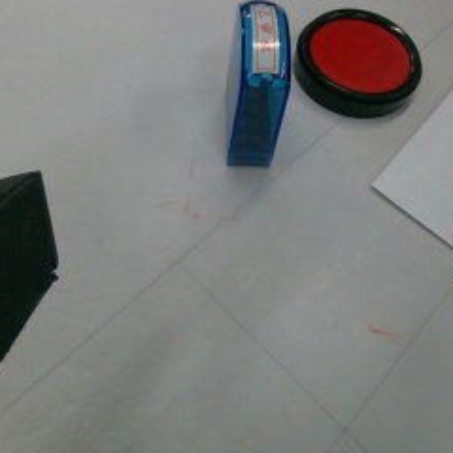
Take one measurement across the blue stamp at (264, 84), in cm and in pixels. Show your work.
True span ≈ 1.9 cm
Opposite edges: (238, 82), (289, 86)
Span in pixels = √((289 - 238)² + (86 - 82)²) = 51 px
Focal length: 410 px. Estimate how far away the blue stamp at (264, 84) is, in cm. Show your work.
Depth = focal length × true span / span in pixels = 410 × 1.9 / 51 = 15.3 cm
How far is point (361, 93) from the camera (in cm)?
20.8
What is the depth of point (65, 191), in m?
0.184
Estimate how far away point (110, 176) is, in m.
0.189
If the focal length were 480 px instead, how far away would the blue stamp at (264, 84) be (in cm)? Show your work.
Depth = focal length × true span / span in pixels = 480 × 1.9 / 51 = 17.9 cm
